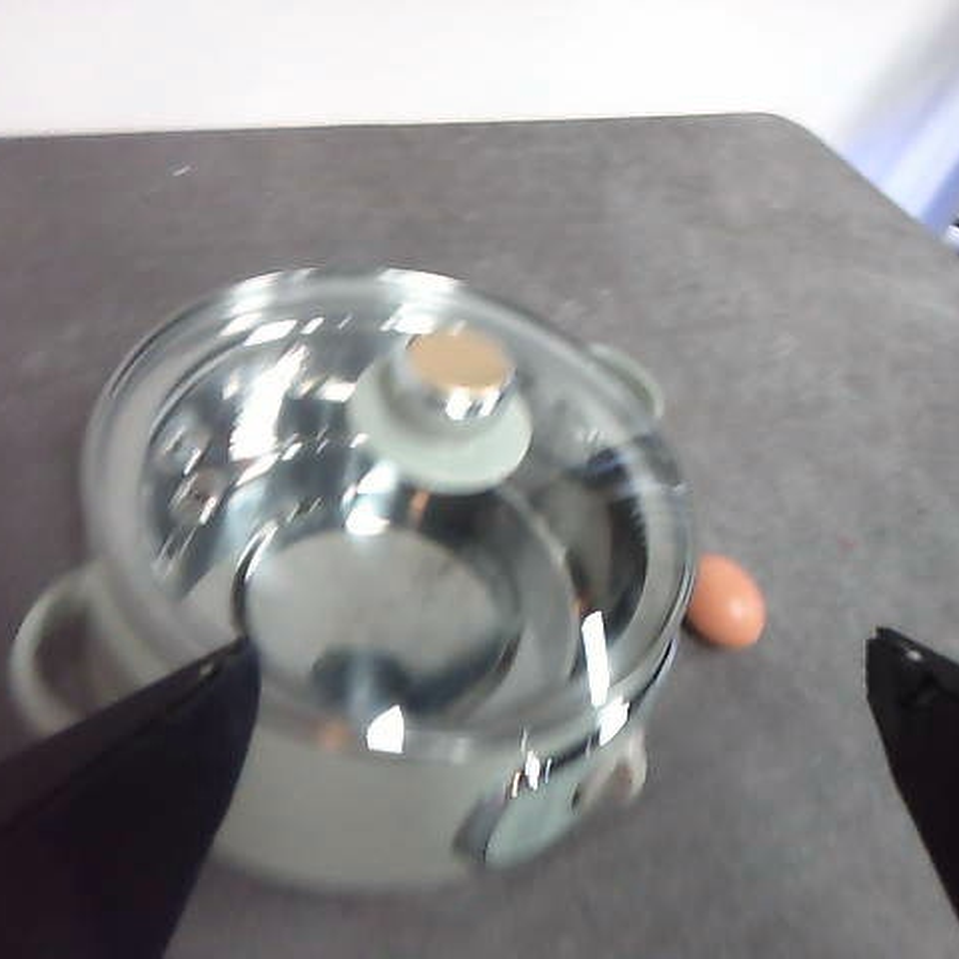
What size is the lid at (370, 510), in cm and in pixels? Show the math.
True span ≈ 23.8 cm
Opposite edges: (88, 510), (686, 510)
Span in the image = 686 − 88 = 598 px
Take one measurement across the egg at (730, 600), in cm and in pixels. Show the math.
True span ≈ 4.6 cm
Opposite edges: (719, 644), (739, 566)
Span in the image = √((739 − 719)² + (644 − 566)²) = 81 px
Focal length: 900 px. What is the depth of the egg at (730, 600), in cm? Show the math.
Depth = focal length × true span / span in the image = 900 × 4.6 / 81 = 51.1 cm
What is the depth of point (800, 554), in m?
0.604
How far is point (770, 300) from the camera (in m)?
0.812
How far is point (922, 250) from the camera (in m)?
0.975
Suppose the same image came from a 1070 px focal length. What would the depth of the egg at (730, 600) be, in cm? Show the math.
Depth = focal length × true span / span in the image = 1070 × 4.6 / 81 = 60.8 cm
